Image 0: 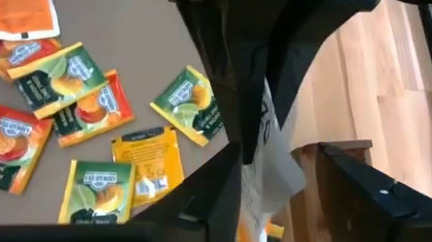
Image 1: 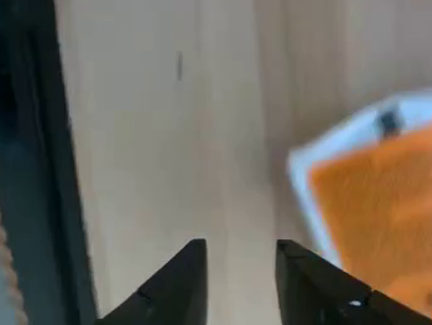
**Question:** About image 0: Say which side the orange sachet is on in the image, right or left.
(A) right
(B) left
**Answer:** B

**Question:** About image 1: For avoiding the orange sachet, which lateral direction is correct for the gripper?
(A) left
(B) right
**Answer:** A

